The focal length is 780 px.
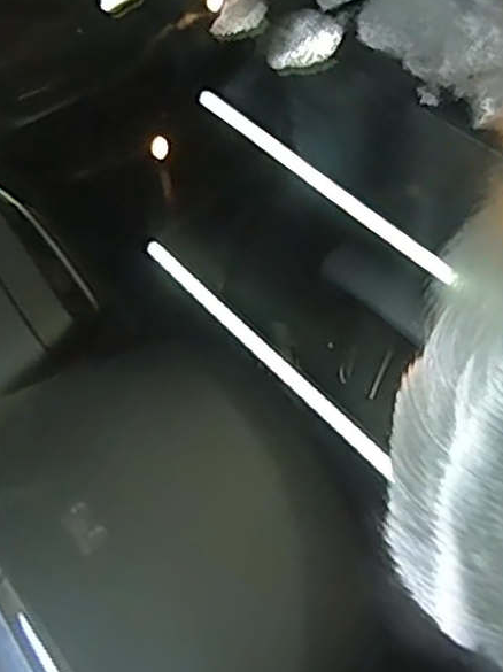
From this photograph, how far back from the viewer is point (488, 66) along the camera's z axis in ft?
0.785

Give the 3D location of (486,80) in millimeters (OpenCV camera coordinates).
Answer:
(76, -83, 238)

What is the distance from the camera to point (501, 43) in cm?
24.0

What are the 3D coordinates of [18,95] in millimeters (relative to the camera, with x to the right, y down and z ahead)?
(-429, -454, 1479)

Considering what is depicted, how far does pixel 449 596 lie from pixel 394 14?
194 mm

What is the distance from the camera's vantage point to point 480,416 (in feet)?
0.678

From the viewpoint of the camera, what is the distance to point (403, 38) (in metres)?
0.261

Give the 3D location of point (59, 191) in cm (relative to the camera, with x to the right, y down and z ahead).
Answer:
(-36.6, -28.7, 154.9)

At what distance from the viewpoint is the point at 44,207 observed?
4.997ft

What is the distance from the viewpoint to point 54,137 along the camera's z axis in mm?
1557

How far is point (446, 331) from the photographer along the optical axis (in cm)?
21.8

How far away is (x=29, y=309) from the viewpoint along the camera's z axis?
24.25 inches

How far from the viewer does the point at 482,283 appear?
0.216 metres
